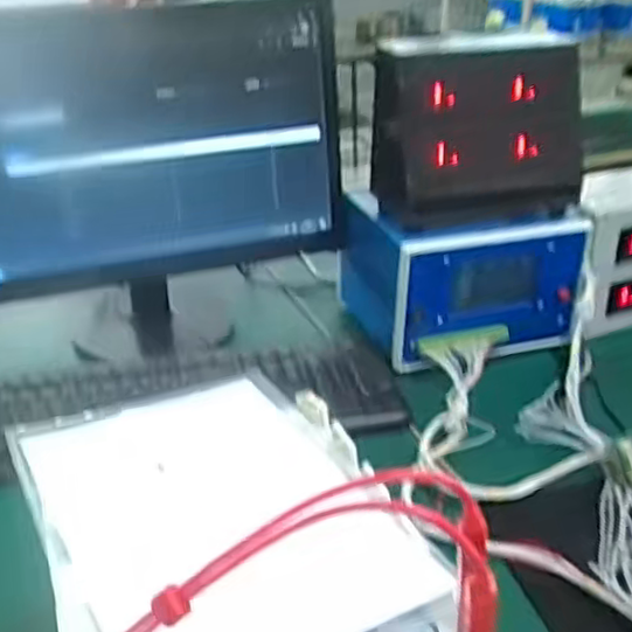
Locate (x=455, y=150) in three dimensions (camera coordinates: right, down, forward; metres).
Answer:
(0.131, -0.156, 0.765)

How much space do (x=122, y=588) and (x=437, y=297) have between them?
0.484 m

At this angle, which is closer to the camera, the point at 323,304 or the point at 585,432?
the point at 585,432

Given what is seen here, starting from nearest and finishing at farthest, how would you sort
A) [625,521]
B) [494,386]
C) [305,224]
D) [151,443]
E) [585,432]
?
[151,443], [625,521], [585,432], [494,386], [305,224]

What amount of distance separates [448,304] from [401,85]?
0.696 ft

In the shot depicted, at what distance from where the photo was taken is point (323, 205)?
877 millimetres

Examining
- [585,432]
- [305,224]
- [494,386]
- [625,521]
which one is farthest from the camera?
[305,224]

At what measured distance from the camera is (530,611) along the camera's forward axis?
0.564 m

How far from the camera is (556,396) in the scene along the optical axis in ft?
2.534

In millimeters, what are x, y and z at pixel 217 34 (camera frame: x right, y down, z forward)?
(-97, -277, 791)

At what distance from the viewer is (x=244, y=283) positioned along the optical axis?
99.9cm

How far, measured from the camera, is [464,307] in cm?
80.1

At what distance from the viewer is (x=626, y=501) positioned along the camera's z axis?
0.644 metres

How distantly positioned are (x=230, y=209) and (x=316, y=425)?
1.394 ft

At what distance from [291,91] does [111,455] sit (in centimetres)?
50.4

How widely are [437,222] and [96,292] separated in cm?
40.1

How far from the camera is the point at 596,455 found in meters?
0.676

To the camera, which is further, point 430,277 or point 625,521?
point 430,277

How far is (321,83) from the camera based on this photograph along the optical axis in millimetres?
843

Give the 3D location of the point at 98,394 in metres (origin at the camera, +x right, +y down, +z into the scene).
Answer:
(-0.205, 0.074, 0.753)

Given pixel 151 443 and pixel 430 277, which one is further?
pixel 430 277

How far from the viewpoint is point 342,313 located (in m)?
0.924

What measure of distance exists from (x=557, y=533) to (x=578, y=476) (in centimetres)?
6.1
